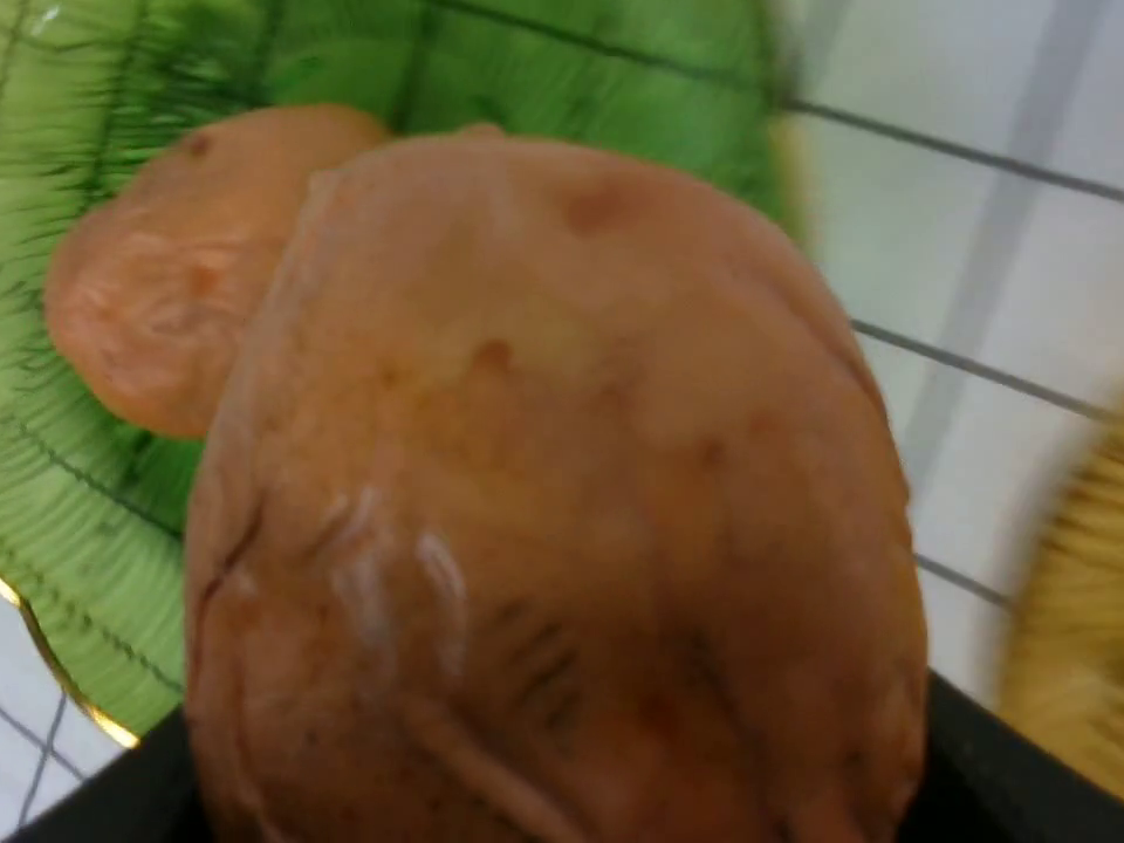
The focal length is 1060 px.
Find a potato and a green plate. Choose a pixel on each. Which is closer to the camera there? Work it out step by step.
Potato: pixel (149, 306), depth: about 24.8 cm
Green plate: pixel (66, 83), depth: about 32.2 cm
Depths: 24.8 < 32.2
Closer: potato
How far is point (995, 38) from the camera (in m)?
0.228
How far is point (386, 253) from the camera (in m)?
0.080
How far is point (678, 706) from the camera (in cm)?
7.2
